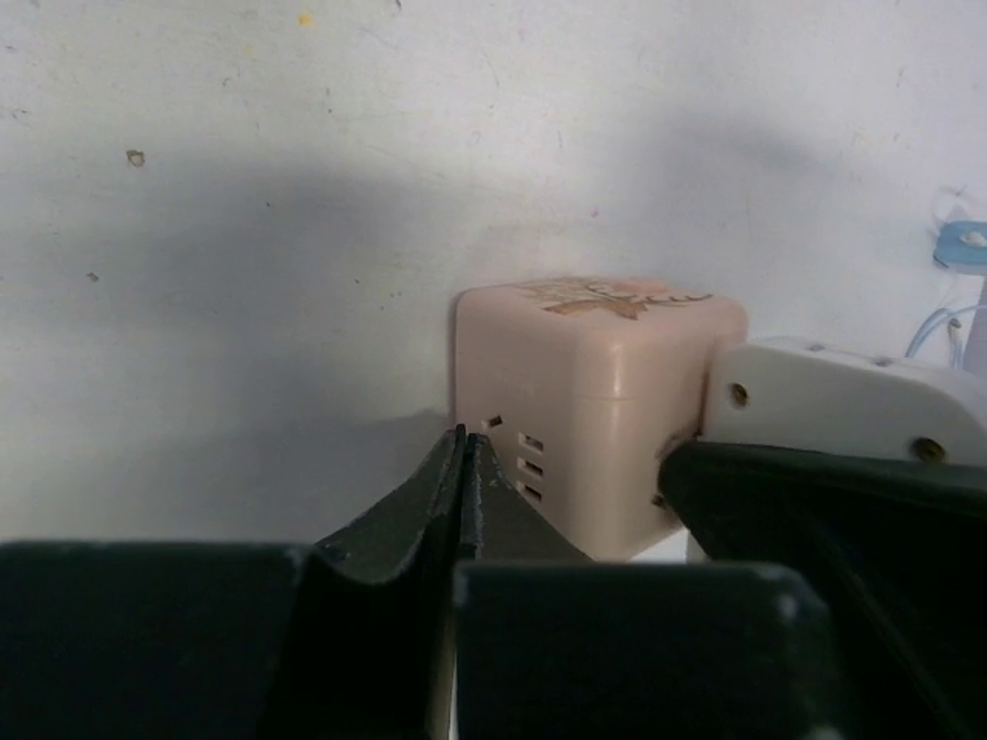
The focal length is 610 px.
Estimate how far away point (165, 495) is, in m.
0.13
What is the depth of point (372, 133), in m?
0.14
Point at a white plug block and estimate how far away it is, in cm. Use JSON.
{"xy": [787, 392], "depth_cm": 12.4}
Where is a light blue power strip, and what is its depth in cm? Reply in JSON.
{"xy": [961, 245], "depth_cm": 38.1}
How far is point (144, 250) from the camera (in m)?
0.11
